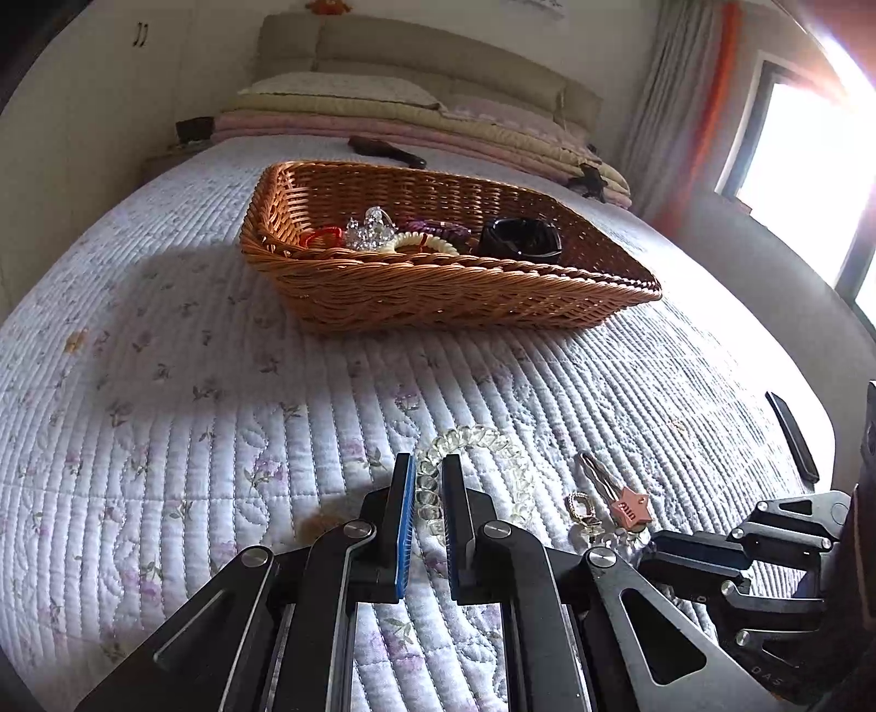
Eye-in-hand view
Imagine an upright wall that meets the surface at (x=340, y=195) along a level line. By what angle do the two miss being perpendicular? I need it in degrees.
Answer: 73 degrees
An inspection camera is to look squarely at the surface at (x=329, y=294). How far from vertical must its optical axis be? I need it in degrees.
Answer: 57 degrees
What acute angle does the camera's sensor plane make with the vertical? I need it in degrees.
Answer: 40 degrees
